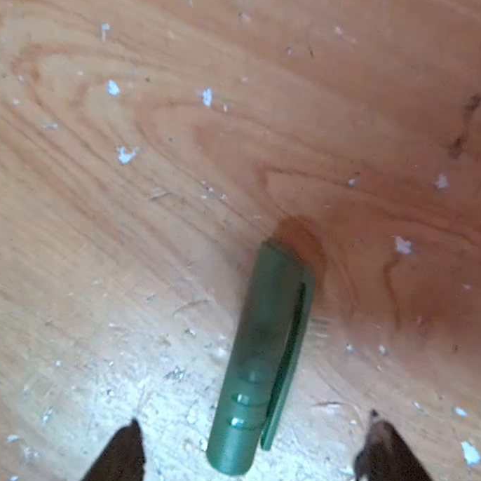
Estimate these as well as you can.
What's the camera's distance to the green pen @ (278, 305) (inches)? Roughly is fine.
5
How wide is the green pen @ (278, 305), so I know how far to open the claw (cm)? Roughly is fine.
2
